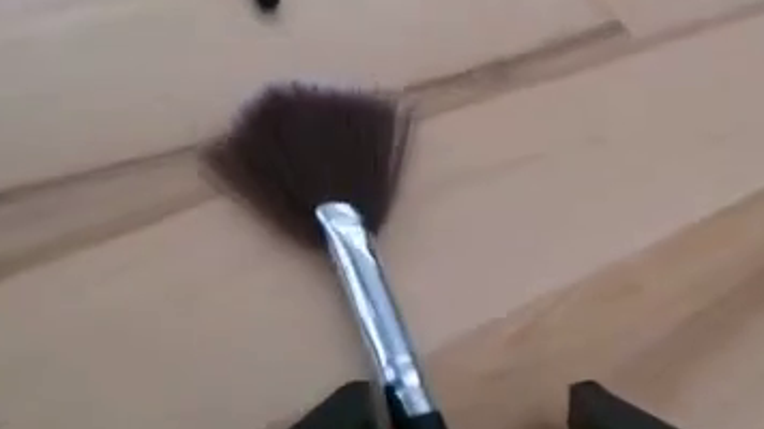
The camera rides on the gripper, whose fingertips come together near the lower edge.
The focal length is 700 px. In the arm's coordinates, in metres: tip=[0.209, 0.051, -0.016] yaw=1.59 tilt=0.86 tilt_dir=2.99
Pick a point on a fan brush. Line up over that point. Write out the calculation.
Fan brush: at (359, 292)
Where the gripper would land: (469, 423)
Offset right in the picture ≈ -0.019 m
Offset up in the picture ≈ 0.019 m
Picture right, in the arm's axes = (cos(yaw), sin(yaw)) = (cos(1.59), sin(1.59)) = (-0.019, 1.000)
Picture up, in the arm's axes = (-sin(yaw), cos(yaw)) = (-1.000, -0.019)
Move = offset right * picture right + offset up * picture up = -0.019 * (-0.019, 1.000) + 0.019 * (-1.000, -0.019) = (-0.019, -0.019) m
Goal = tip + move = (0.209, 0.051) + (-0.019, -0.019) = (0.190, 0.032) m
Distance to move = sqrt((-0.019)^2 + (-0.019)^2) = 0.027 m
Already lined up (within 0.02 m)? 0.027 >= 0.02, so no
